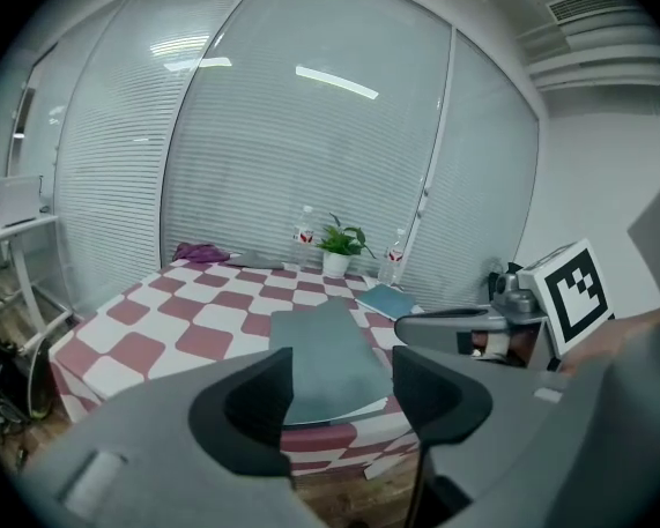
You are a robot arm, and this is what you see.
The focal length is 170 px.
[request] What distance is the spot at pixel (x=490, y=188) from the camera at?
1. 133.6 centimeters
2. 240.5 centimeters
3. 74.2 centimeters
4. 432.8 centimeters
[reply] 3.
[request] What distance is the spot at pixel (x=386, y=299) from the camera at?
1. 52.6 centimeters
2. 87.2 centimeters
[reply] 1.
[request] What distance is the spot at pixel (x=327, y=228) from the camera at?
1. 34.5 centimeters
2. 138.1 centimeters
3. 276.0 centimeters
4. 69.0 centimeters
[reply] 4.
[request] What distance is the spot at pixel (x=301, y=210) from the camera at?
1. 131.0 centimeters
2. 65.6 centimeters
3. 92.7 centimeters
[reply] 2.
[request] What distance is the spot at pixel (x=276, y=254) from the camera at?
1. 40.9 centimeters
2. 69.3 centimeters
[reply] 2.
